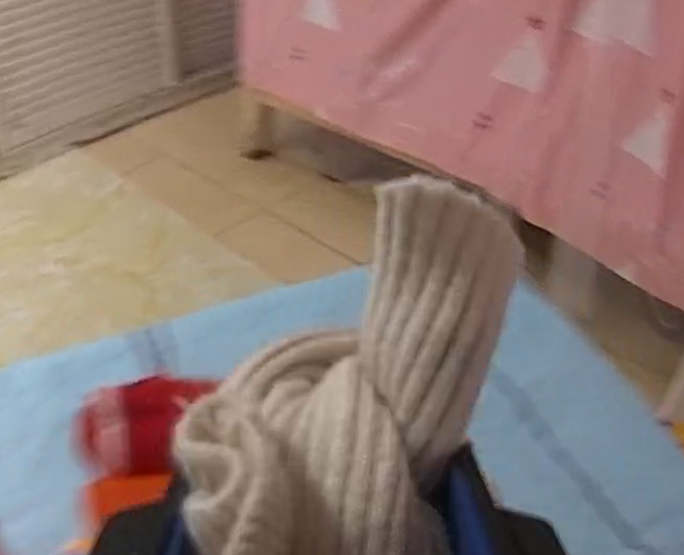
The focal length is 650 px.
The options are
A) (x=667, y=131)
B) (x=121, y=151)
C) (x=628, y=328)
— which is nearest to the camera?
(x=667, y=131)

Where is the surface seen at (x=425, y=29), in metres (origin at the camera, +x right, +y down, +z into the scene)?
(0.205, -0.608, 1.502)

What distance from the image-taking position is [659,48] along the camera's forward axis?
1171 millimetres

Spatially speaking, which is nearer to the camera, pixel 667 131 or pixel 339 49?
pixel 667 131

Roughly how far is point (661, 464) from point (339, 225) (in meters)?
1.549

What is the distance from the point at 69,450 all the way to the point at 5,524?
5.3 cm

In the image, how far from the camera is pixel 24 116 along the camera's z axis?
1.970 meters

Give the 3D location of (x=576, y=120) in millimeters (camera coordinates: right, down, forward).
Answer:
(515, -350, 1333)

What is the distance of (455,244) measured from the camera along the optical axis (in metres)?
0.105

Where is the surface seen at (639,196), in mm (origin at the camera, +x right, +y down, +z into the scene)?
(634, -178, 1274)

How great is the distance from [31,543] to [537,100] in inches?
54.21

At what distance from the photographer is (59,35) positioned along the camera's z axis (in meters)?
1.922

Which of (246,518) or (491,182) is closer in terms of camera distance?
(246,518)

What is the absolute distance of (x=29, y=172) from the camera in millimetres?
2032

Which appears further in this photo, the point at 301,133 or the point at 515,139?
the point at 301,133

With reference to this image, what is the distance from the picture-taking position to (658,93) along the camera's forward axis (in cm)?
119.8

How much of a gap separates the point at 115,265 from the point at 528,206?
1.054 m

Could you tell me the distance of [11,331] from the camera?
1.432 m

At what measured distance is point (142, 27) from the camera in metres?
2.165

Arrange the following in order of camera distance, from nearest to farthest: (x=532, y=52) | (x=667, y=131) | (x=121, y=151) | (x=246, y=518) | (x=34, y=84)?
1. (x=246, y=518)
2. (x=667, y=131)
3. (x=532, y=52)
4. (x=34, y=84)
5. (x=121, y=151)

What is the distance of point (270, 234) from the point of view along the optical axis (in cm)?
177.8

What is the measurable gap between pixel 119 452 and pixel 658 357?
57.28 inches

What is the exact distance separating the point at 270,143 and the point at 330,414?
81.72 inches
